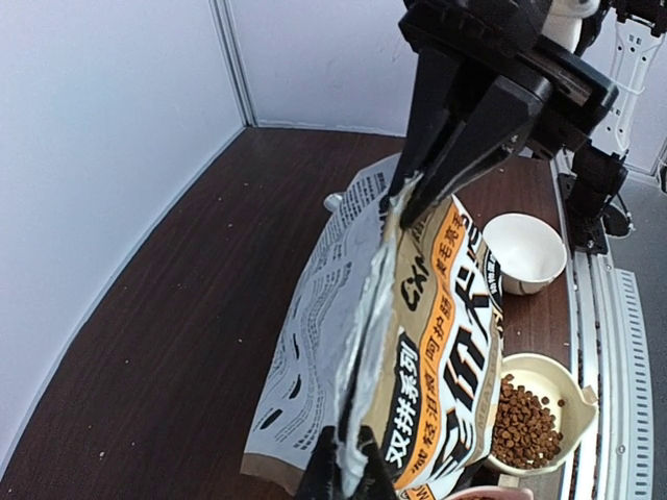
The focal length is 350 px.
Query: The spot at pixel x=576, y=314 vs the spot at pixel x=346, y=73: is the first one nearer the camera? Reply YES or NO.
Result: YES.
Query: What's the camera's distance to the spot at pixel x=251, y=55?
Result: Roughly 71.7 cm.
Query: What's the distance to the spot at pixel x=96, y=486 from the camera position?
Result: Roughly 30.3 cm.
Query: Tell me how far into the scene the spot at pixel x=521, y=413 sits, measured from the camera.
Result: Roughly 29.4 cm.
Query: How far from the camera would you say the spot at pixel x=271, y=350 is?
Result: Roughly 41.9 cm.
Query: If I'm looking through this camera, how far away is the spot at pixel x=599, y=358?
Result: Roughly 35.6 cm.
